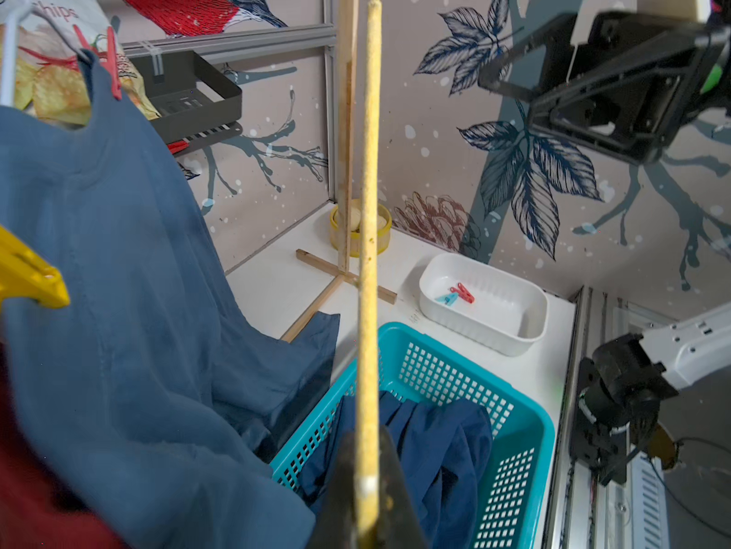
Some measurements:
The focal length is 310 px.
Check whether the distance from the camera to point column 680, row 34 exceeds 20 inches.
no
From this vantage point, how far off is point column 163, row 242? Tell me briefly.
About 10.7 inches from the camera.
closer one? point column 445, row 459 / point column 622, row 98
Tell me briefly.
Point column 622, row 98 is closer.
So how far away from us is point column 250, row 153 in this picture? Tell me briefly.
Depth: 28.4 inches.
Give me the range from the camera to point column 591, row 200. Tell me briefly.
25.9 inches, roughly.
